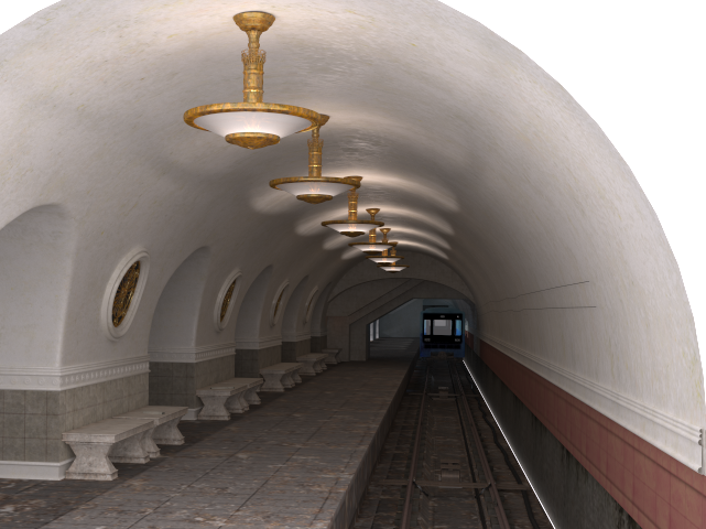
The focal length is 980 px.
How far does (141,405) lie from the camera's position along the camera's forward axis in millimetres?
13370

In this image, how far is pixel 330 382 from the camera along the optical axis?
25.4 metres

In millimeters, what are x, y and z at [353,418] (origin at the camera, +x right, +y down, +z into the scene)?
(0, 2698, 17085)

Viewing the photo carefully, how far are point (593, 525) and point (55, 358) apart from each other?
5.97m

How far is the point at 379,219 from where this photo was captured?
2286cm

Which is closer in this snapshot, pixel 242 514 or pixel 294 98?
pixel 242 514

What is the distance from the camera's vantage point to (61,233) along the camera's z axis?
9.83 metres

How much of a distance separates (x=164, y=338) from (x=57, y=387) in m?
6.05

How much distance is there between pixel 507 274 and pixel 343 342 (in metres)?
19.8

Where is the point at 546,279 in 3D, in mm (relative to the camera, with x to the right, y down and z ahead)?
(2317, 183, 11892)

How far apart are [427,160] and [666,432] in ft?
20.8

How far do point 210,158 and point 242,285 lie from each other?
8.05 m

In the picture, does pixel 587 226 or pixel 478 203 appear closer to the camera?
pixel 587 226

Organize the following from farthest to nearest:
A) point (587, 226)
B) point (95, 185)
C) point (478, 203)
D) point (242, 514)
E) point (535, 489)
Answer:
point (535, 489)
point (478, 203)
point (95, 185)
point (242, 514)
point (587, 226)

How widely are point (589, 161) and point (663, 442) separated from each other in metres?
1.94

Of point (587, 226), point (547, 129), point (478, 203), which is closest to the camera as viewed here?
point (547, 129)

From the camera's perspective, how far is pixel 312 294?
2957cm

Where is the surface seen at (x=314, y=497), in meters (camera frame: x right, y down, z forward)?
(-0.39, 2.34, 9.73)

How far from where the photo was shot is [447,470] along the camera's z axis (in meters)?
17.0

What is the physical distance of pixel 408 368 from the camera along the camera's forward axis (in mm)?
32485

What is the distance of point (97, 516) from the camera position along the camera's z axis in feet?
28.2

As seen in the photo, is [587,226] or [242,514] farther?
[242,514]

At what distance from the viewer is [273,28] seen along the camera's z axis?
24.5ft
